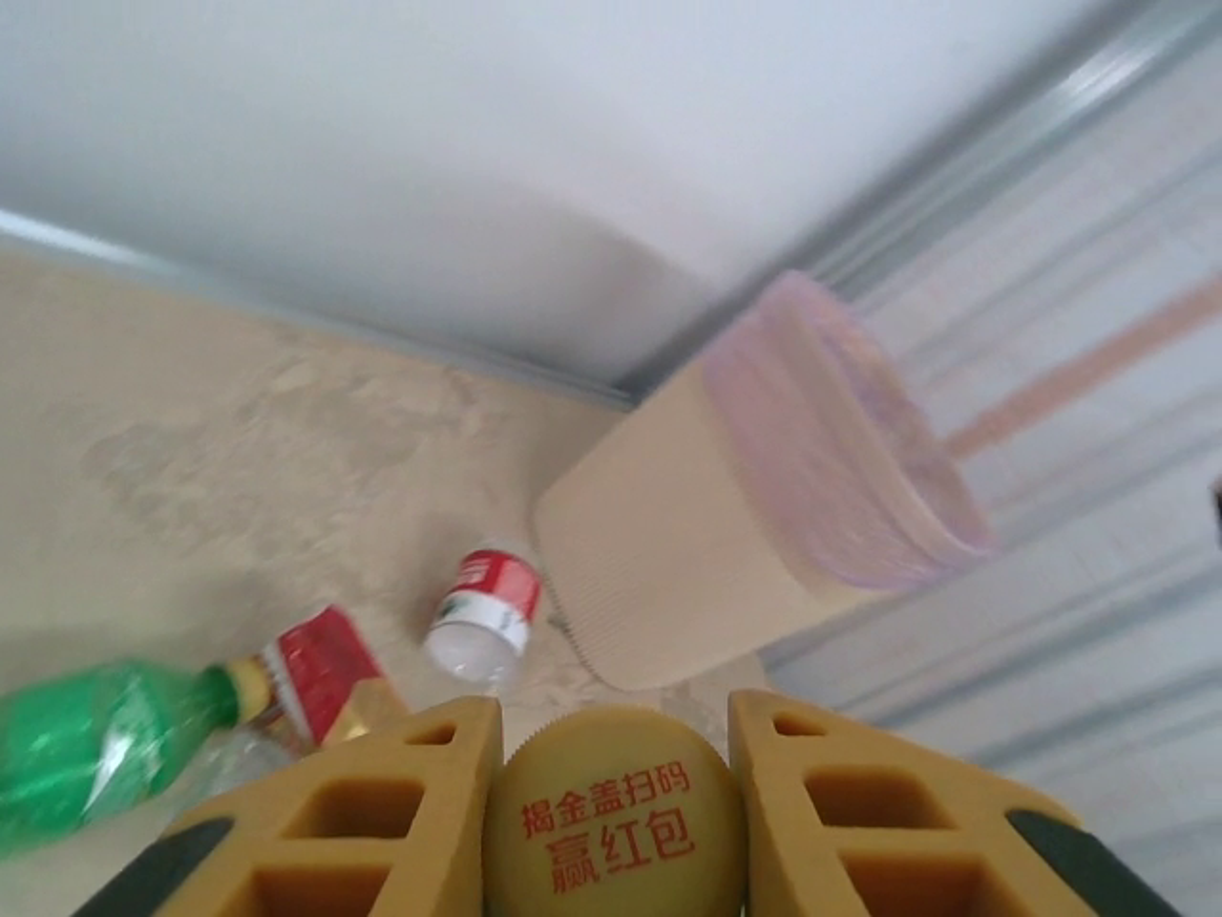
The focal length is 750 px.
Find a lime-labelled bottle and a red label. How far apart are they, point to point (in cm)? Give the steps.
Lime-labelled bottle: pixel (96, 740), depth ≈ 28.3 cm
Red label: pixel (489, 572), depth ≈ 50.5 cm
Gap in the image plane ≈ 12.2 cm
Depth gap = 50.5 - 28.3 = 22.2 cm
Total distance = √(gap in the image plane² + depth gap²) = √(12.2² + 22.2²) = 25.3 cm
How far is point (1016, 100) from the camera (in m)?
0.812
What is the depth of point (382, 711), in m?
0.385
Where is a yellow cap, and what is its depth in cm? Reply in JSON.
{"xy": [613, 820], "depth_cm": 7.0}
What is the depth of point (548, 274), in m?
0.816
